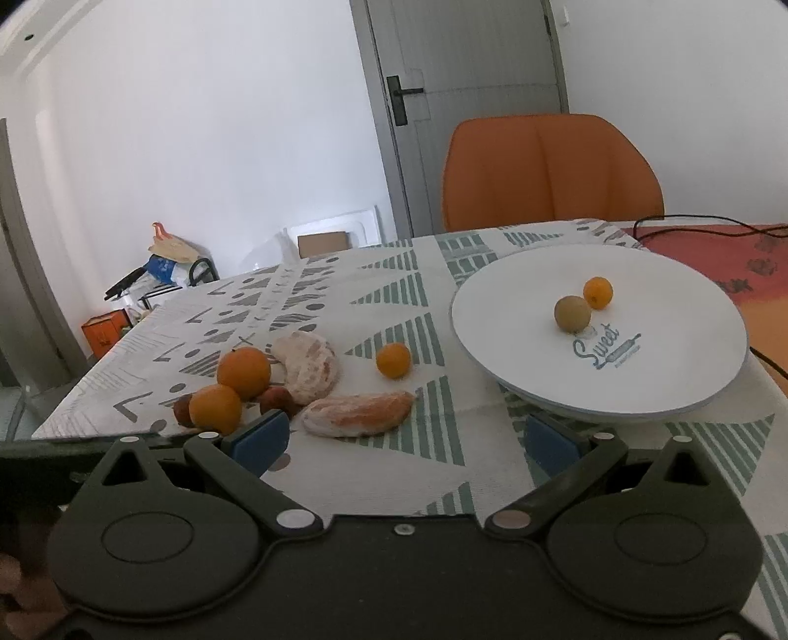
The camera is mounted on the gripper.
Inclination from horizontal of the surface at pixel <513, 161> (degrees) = 67
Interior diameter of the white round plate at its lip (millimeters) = 196
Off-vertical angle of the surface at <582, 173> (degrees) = 22
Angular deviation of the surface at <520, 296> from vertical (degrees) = 60
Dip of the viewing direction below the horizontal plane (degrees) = 30
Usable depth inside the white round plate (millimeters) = 35
